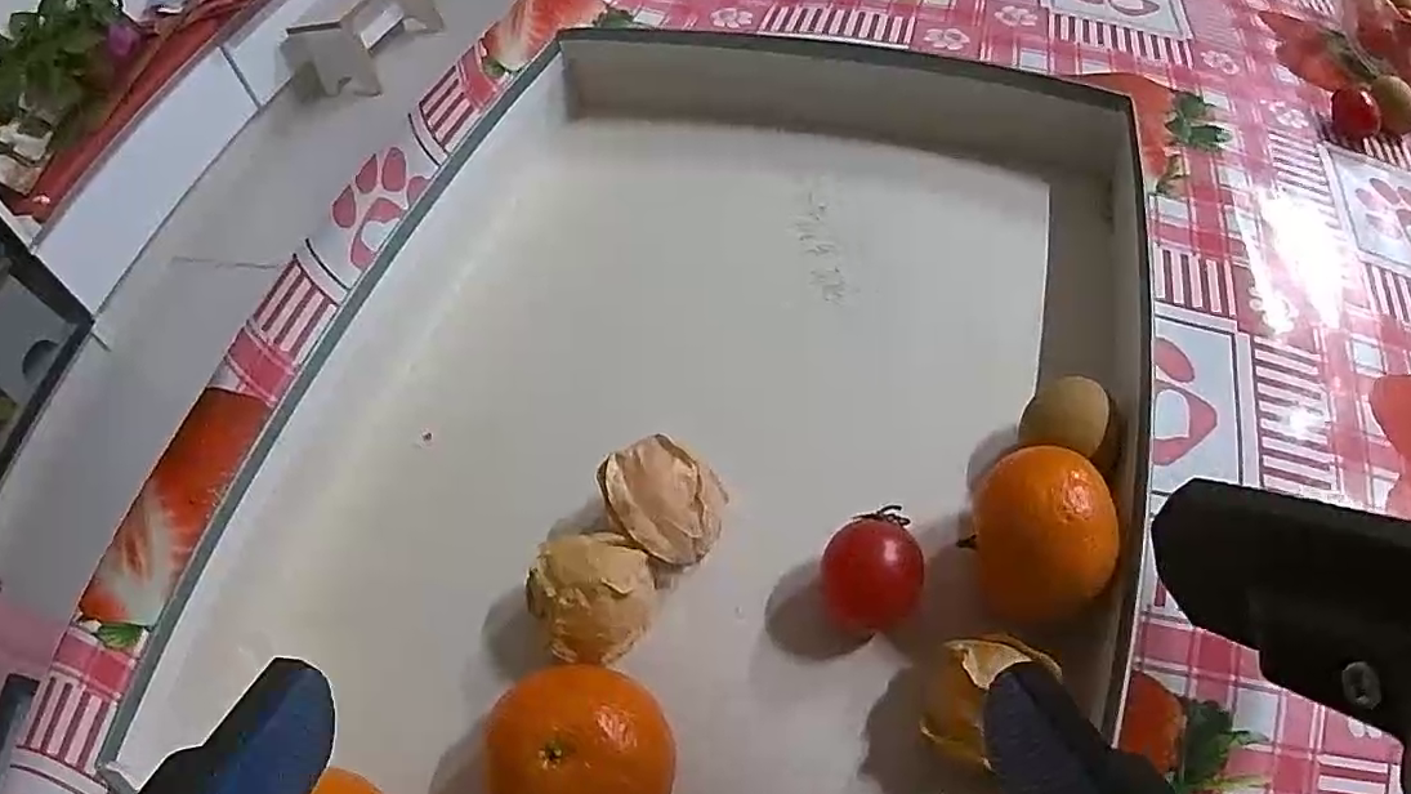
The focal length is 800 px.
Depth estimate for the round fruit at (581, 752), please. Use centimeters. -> 13.9 cm
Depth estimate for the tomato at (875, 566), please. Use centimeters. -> 15.9 cm
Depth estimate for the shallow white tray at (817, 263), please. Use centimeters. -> 23.1 cm
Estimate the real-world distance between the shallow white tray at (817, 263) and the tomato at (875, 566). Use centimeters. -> 10.7 cm
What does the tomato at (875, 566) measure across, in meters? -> 0.023 m
